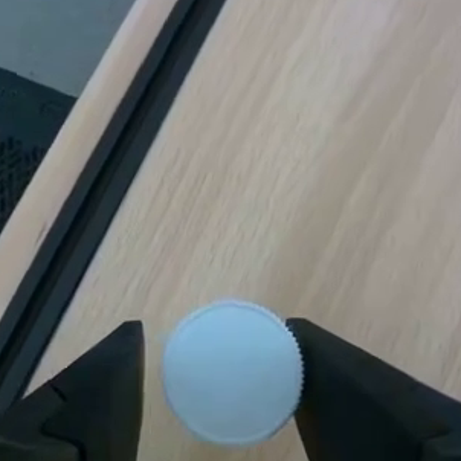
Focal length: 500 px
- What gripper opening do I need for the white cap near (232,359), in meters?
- 0.024 meters
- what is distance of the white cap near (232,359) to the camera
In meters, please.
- 0.087 meters
